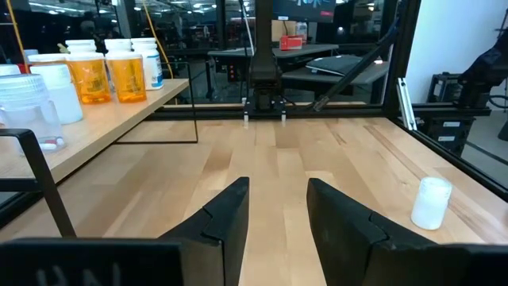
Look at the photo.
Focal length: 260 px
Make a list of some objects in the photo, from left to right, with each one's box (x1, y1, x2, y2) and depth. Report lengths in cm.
1. clear plastic jar: [0, 75, 65, 152], 22.5 cm
2. wooden shelf: [0, 79, 188, 182], 27.7 cm
3. clear plastic jar: [28, 53, 66, 65], 34.3 cm
4. clear plastic jar: [30, 64, 83, 124], 26.7 cm
5. clear plastic jar: [67, 52, 111, 104], 34.2 cm
6. white plastic bottle: [105, 39, 132, 101], 41.5 cm
7. clear plastic jar: [106, 52, 147, 102], 35.0 cm
8. white plastic bottle: [133, 43, 164, 90], 43.5 cm
9. red box: [279, 36, 303, 51], 116.9 cm

